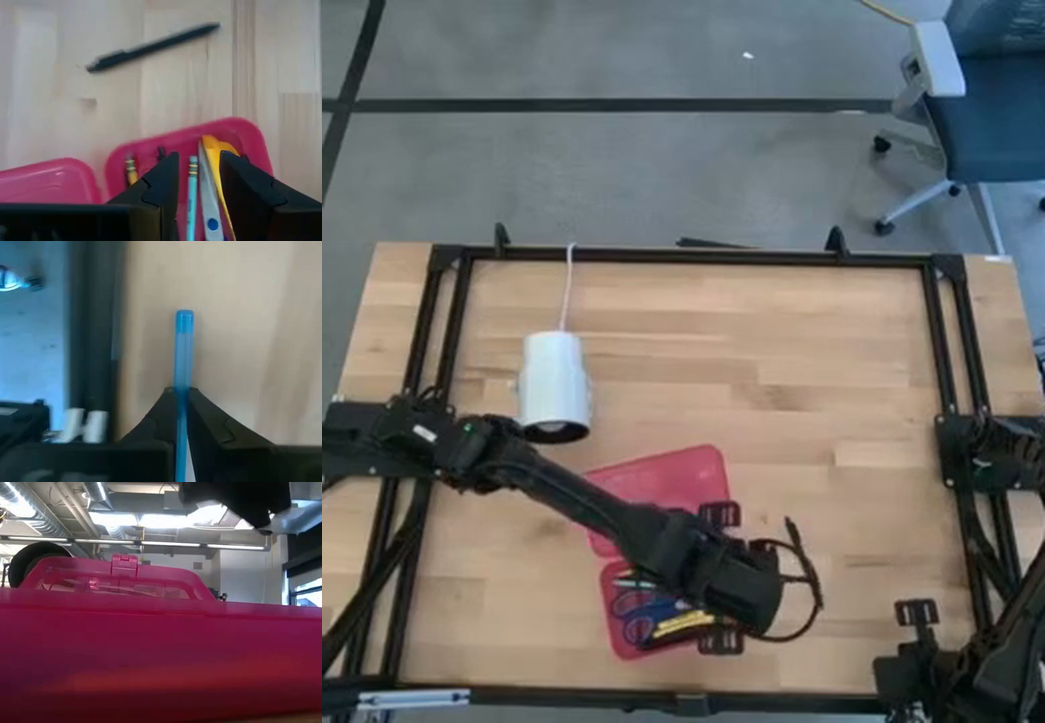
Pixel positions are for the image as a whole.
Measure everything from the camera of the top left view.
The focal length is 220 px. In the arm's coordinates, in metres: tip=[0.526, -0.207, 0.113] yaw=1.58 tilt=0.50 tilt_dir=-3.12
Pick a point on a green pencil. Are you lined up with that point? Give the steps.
Green pencil: pixel (192, 194)
Where the gripper would land: (184, 158)
Error right in the image ~ 0.008 m
Error up in the image ~ -0.033 m
Image right, in the arm's axes = (cos(yaw), sin(yaw)) = (cos(1.58), sin(1.58)) = (-0.009, 1.000)
Image up, in the arm's axes = (-sin(yaw), cos(yaw)) = (-1.000, -0.009)
Move = error right * image right + error up * image up = 0.008 * (-0.009, 1.000) + (-0.033) * (-1.000, -0.009) = (0.033, 0.008) m
New position = tip + move = (0.526, -0.207) + (0.033, 0.008) = (0.559, -0.199) m
Distance to move = sqrt(0.033**2 + 0.008**2) = 0.034 m
Lined up (within 0.02 m)? 0.034 >= 0.02, so no
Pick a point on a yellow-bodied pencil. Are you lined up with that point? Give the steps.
Yellow-bodied pencil: pixel (130, 169)
Where the gripper would land: (184, 158)
Error right in the image ~ -0.050 m
Error up in the image ~ -0.011 m
Image right, in the arm's axes = (cos(yaw), sin(yaw)) = (cos(1.58), sin(1.58)) = (-0.009, 1.000)
Image up, in the arm's axes = (-sin(yaw), cos(yaw)) = (-1.000, -0.009)
Move = error right * image right + error up * image up = -0.050 * (-0.009, 1.000) + (-0.011) * (-1.000, -0.009) = (0.011, -0.050) m
New position = tip + move = (0.526, -0.207) + (0.011, -0.050) = (0.537, -0.257) m
Distance to move = sqrt(0.011**2 + (-0.050)**2) = 0.051 m
Lined up (within 0.02 m)? 0.051 >= 0.02, so no
